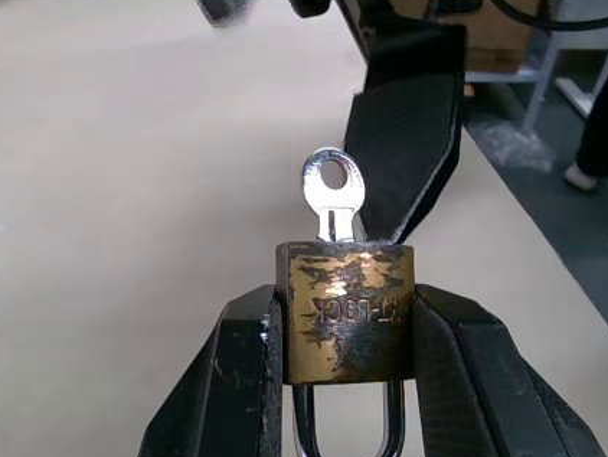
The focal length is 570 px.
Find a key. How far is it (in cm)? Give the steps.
Position in the image: (333, 192)
Opposite edges: (304, 194), (363, 194)
Apparent size = 363 - 304 = 59 px
Physical size: about 1.1 cm
Depth = focal length * physical size / apparent size = 570 * 1.1 / 59 = 10.6 cm
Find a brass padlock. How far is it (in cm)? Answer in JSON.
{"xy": [345, 313], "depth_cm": 9.5}
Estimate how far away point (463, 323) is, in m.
0.078
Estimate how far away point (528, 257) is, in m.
0.276
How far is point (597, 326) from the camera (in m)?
0.241
